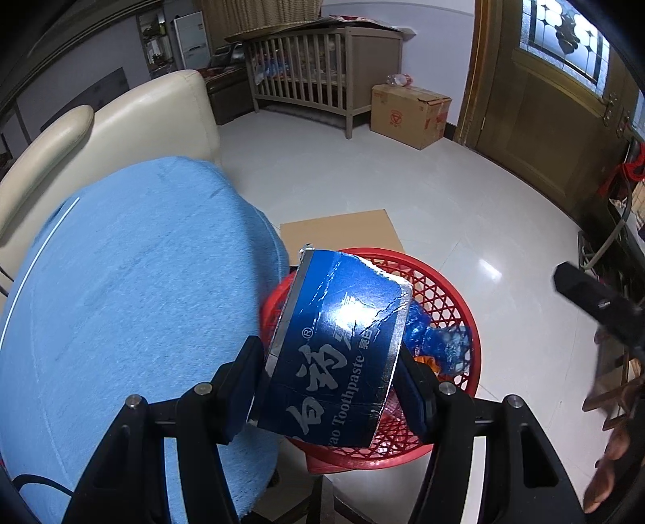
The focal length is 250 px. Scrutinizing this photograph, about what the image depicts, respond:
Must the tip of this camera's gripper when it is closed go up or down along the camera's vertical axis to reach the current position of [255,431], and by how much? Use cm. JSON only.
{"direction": "down", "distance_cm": 8.1}

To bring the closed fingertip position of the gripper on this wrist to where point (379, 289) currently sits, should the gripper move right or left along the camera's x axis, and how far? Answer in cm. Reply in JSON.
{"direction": "right", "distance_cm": 2.6}

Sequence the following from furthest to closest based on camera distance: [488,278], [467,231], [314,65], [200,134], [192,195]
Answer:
1. [314,65]
2. [467,231]
3. [488,278]
4. [200,134]
5. [192,195]

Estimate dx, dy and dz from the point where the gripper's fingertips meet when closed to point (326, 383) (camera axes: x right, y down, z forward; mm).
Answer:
(2, 9, -35)

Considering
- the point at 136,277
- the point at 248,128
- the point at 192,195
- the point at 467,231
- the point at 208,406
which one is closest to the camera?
the point at 208,406

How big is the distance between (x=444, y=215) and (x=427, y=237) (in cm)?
20.4

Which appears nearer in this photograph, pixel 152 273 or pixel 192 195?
pixel 152 273

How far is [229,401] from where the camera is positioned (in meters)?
0.071

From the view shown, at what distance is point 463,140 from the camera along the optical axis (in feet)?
5.004

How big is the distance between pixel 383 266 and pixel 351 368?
22.6cm

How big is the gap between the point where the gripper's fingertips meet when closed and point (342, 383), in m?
0.038

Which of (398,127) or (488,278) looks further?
(398,127)

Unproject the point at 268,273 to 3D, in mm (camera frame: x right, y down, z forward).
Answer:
(-56, -3, 257)

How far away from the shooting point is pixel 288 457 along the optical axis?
606 mm

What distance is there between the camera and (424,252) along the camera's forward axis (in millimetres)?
1001

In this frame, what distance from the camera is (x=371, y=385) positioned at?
0.094m

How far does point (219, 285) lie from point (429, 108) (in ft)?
5.479

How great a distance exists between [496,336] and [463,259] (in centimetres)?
37.1

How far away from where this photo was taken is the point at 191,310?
0.209 meters

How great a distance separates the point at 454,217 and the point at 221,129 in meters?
2.122

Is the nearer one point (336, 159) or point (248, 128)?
point (336, 159)

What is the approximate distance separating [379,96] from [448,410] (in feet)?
6.138

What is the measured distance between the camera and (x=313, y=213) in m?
1.161

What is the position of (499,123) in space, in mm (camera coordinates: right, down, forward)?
(1317, -1129, 1216)

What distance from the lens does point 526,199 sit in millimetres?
1202

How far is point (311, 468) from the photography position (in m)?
0.276

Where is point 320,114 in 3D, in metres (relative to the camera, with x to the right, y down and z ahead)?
(-0.008, -1.400, 1.822)
